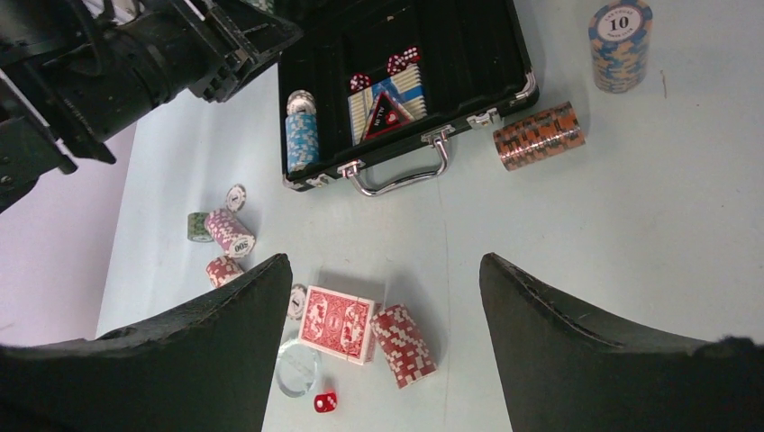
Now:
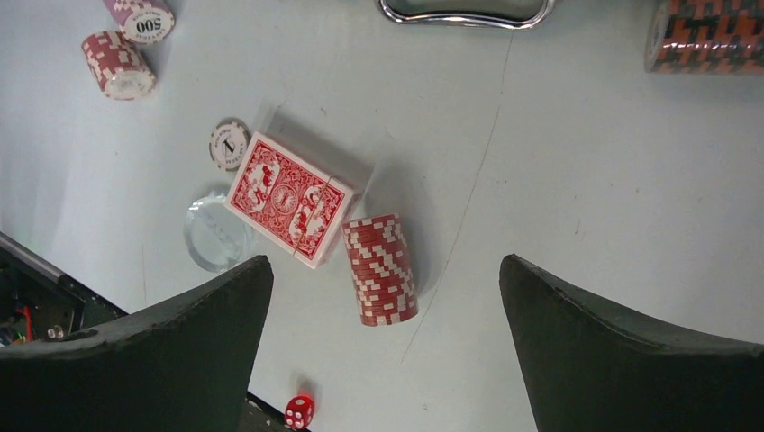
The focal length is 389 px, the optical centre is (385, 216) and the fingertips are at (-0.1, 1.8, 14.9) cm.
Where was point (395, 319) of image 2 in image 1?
[417, 375]
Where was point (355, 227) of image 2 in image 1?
[376, 319]
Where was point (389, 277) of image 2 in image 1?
[406, 346]
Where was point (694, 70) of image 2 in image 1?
[527, 161]
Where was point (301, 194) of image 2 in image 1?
[343, 315]
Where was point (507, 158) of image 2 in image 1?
[461, 247]
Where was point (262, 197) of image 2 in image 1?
[320, 326]
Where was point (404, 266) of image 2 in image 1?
[416, 337]
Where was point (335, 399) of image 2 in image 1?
out of view
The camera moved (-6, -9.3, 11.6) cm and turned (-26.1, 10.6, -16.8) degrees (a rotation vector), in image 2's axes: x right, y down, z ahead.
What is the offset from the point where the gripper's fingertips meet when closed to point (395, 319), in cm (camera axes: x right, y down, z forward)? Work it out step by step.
Same point in image 1: (417, 375)
Lens distortion: small
Corrected for the turn = (417, 375) rotated by (26.1, -10.6, 16.8) degrees = (326, 184)
Disparity in y = 184 - 319 = -135 px
Pixels from centre = 184 - 216 = -32 px
Depth = (focal length * move down - pixels from centre * move ahead) / disparity = (389 * (-9.3) - (-32) * 11.6) / (-135) = (-3617.7 - (-371.2)) / (-135) = -3246.5 / (-135) = 24.0 cm
Right of the camera = (x - centre x) * depth / focal length = (395 - 385) * 24.0 / 389 = 0.6 cm
Down from the camera = (y - centre y) * depth / focal length = (319 - 216) * 24.0 / 389 = 6.4 cm
From the fingertips = (right, down, depth) - fingertips = (0.6, 6.4, 24.0) - (-0.1, 1.8, 14.9) = (0.7, 4.6, 9.1) cm
Between the fingers? no
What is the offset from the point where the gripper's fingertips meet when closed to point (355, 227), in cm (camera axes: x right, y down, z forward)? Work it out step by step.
Same point in image 1: (376, 319)
Lens distortion: small
Corrected for the turn = (376, 319) rotated by (26.1, -10.6, 16.8) degrees = (300, 123)
Disparity in y = 123 - 227 = -104 px
Pixels from centre = 123 - 216 = -93 px
Depth = (focal length * move down - pixels from centre * move ahead) / disparity = (389 * (-9.3) - (-93) * 11.6) / (-104) = (-3617.7 - (-1078.8)) / (-104) = -2538.9 / (-104) = 24.4 cm
Right of the camera = (x - centre x) * depth / focal length = (355 - 385) * 24.4 / 389 = -1.9 cm
Down from the camera = (y - centre y) * depth / focal length = (227 - 216) * 24.4 / 389 = 0.7 cm
From the fingertips = (right, down, depth) - fingertips = (-1.9, 0.7, 24.4) - (-0.1, 1.8, 14.9) = (-1.8, -1.1, 9.5) cm
Between the fingers? no
